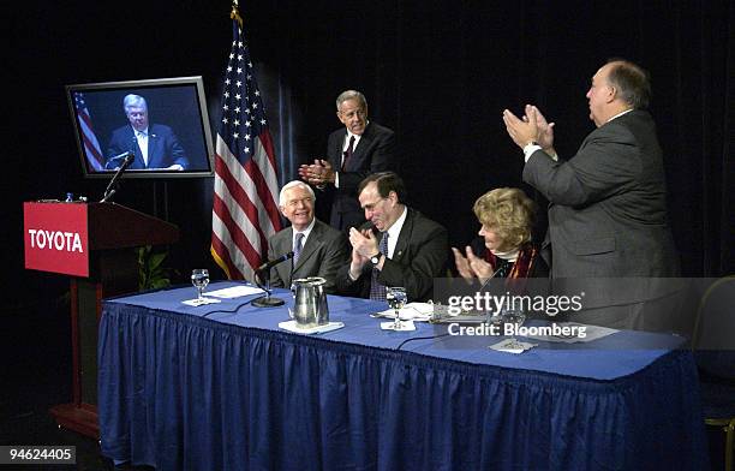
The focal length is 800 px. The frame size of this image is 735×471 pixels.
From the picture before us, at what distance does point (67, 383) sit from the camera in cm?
474

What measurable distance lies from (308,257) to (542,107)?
1.80 meters

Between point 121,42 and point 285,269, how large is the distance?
3606 millimetres

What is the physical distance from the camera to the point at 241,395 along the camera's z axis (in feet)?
9.48

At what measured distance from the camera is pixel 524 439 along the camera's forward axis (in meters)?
2.18

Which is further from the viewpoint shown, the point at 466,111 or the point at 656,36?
the point at 466,111

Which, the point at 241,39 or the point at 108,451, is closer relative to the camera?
the point at 108,451

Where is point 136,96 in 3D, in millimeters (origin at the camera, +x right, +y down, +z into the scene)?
(-1536, -922, 5344)

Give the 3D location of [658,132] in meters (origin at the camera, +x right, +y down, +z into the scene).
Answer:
(1.55, -0.55, 4.29)

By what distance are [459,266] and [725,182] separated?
187 centimetres

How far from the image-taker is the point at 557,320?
2.97m

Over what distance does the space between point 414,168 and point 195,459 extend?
2.76 metres

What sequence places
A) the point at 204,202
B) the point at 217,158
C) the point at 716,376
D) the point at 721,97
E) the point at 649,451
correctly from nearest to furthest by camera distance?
the point at 649,451 < the point at 716,376 < the point at 721,97 < the point at 217,158 < the point at 204,202

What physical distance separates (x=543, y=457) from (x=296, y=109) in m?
4.46

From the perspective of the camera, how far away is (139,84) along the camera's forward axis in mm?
5230

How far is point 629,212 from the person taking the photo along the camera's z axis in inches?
110

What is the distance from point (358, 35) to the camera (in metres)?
5.68

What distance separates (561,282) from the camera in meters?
2.90

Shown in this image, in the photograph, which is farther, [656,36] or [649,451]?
[656,36]

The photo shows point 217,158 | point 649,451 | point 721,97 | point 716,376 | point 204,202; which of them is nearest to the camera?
point 649,451

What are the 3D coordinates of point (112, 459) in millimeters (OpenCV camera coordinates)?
(-1093, 959, 3445)

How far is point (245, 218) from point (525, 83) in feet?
6.09

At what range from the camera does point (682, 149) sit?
425cm
